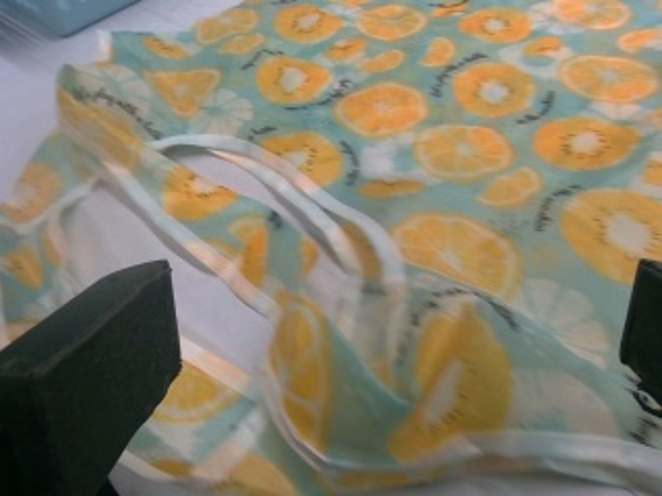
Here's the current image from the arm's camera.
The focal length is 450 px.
[request] I need to know which is nearer the camera, the spot at pixel (375,346) or the spot at pixel (406,178).
[reply] the spot at pixel (375,346)
[request] I need to know which is nearer the camera, the spot at pixel (553,232) or the spot at pixel (65,236).
[reply] the spot at pixel (553,232)
[request] I need to know which is nearer the camera, the spot at pixel (73,226) or the spot at pixel (559,393).
[reply] the spot at pixel (559,393)
[request] In this picture, how far from the camera is the spot at pixel (220,228)?
[reply] 21 centimetres
[request] Any idea how far the spot at pixel (559,393) is from the spot at pixel (73,226)?
[reply] 23 centimetres
